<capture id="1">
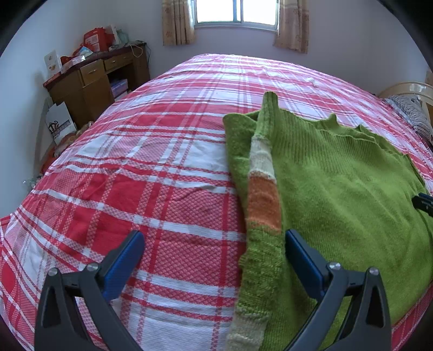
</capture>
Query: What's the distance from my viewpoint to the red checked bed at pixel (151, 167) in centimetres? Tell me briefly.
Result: It's roughly 15.3 cm from the lens.
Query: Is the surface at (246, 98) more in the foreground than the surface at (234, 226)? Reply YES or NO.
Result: NO
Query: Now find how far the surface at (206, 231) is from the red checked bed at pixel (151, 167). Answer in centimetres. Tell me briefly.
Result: They're about 8.3 cm apart.
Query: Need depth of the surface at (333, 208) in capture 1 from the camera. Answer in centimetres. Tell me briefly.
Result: 11.2 cm or so.
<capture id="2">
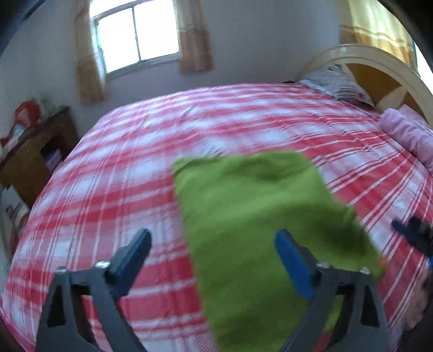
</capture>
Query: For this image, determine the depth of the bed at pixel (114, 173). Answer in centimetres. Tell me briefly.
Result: The camera is 33.7 cm from the bed at pixel (114, 173).
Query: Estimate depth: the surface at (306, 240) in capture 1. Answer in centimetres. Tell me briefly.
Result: 9.8 cm, roughly.
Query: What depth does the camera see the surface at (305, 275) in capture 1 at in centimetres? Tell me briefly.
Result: 7.1 cm or so.
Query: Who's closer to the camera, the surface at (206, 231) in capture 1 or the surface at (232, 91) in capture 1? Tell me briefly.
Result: Going with the surface at (206, 231) in capture 1.
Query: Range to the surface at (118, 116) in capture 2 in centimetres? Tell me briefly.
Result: The surface at (118, 116) in capture 2 sits about 80.3 cm away.
